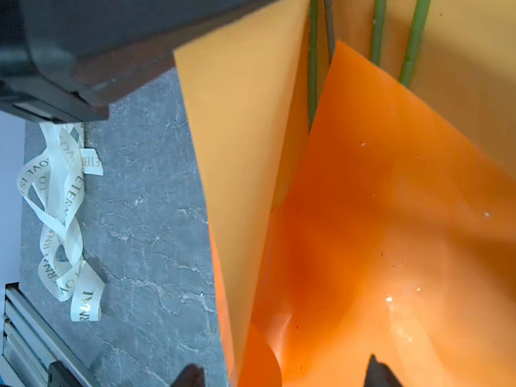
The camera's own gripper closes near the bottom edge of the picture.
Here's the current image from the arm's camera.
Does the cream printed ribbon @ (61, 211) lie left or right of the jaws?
Left.

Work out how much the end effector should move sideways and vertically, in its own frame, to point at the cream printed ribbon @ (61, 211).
9.8 in to the left; 4.3 in down.

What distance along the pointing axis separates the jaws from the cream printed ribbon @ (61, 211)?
About 10.9 in.

